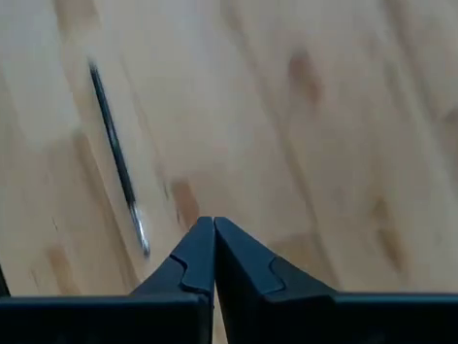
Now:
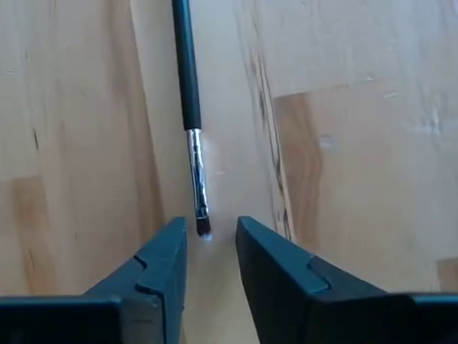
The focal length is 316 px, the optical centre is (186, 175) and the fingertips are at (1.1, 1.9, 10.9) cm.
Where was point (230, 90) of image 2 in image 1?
[149, 185]
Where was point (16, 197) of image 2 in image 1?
[49, 257]
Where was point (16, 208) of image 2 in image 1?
[52, 263]
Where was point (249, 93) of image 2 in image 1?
[158, 187]
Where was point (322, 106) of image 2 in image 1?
[195, 184]
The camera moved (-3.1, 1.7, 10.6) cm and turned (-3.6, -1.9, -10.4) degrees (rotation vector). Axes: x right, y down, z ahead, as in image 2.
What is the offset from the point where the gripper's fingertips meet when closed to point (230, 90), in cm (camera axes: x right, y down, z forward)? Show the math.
Same point in image 1: (149, 185)
Lens distortion: small
Corrected for the turn = (149, 185) rotated by (3.6, 1.9, 10.4) degrees = (160, 159)
Disparity in x = 160 - 230 = -70 px
Pixels from centre = 160 - 186 = -26 px
Depth = (focal length · move right - pixels from centre · move ahead) / disparity = (316 · (-3.1) - (-26) · 10.6) / (-70) = (-979.6 - (-275.6)) / (-70) = -704 / (-70) = 10.1 cm
Right of the camera = (x - centre x) · depth / focal length = (230 - 186) · 10.1 / 316 = 1.4 cm
Down from the camera = (y - centre y) · depth / focal length = (90 - 175) · 10.1 / 316 = -2.7 cm
From the fingertips = (right, down, depth) - fingertips = (1.4, -2.7, 10.1) - (1.1, 1.9, 10.9) = (0.3, -4.6, -0.8) cm
Between the fingers? no
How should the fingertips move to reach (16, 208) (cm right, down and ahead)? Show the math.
Same point in image 1: (52, 263)
Lens distortion: small
Corrected for the turn = (52, 263) rotated by (3.6, 1.9, 10.4) degrees = (54, 217)
Disparity in x = 54 - 16 = 38 px
Pixels from centre = 54 - 186 = -132 px
Depth = (focal length · move right - pixels from centre · move ahead) / disparity = (316 · (-3.1) - (-132) · 10.6) / 38 = (-979.6 - (-1399.2)) / 38 = 419.6 / 38 = 11.0 cm
Right of the camera = (x - centre x) · depth / focal length = (16 - 186) · 11.0 / 316 = -5.9 cm
Down from the camera = (y - centre y) · depth / focal length = (208 - 175) · 11.0 / 316 = 1.1 cm
From the fingertips = (right, down, depth) - fingertips = (-5.9, 1.1, 11.0) - (1.1, 1.9, 10.9) = (-7.0, -0.8, 0.1) cm
Between the fingers? no
